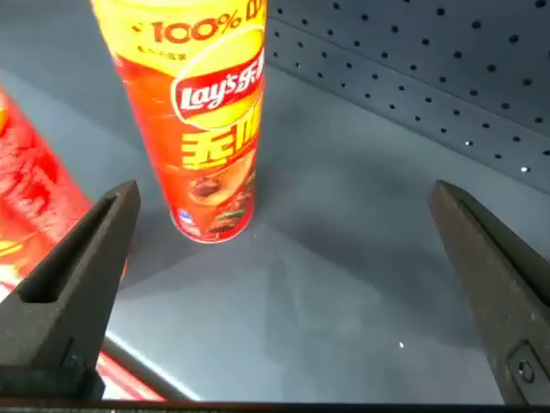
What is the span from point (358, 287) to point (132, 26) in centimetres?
22.8

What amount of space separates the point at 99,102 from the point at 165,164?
19.5cm

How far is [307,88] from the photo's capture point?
381 millimetres

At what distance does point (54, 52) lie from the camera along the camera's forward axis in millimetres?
372

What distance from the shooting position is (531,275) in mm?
87

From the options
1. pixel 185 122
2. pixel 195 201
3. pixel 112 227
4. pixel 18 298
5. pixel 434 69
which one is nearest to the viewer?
pixel 18 298

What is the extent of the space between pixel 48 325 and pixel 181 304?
199mm

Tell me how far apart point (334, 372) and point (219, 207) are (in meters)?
0.13

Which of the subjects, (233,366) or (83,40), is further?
(83,40)

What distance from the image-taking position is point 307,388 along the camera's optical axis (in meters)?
0.24

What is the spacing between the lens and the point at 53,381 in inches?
2.54

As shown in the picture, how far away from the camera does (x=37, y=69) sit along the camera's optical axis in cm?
35.9

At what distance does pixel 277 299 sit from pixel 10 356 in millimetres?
218

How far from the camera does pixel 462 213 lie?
10.7 cm

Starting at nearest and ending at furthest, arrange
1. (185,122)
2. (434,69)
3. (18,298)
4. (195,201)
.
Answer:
(18,298)
(185,122)
(195,201)
(434,69)

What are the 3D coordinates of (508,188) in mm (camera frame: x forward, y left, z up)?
(349, -209, 16)

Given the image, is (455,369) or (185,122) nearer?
(185,122)

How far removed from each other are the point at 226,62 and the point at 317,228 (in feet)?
0.61

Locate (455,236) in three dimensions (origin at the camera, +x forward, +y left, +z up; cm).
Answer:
(11.1, -5.2, -0.9)

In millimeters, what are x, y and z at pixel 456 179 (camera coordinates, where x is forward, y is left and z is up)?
(347, -163, 24)

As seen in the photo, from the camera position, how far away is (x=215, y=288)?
0.27 m

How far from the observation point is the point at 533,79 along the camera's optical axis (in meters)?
0.28

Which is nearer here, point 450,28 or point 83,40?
point 450,28
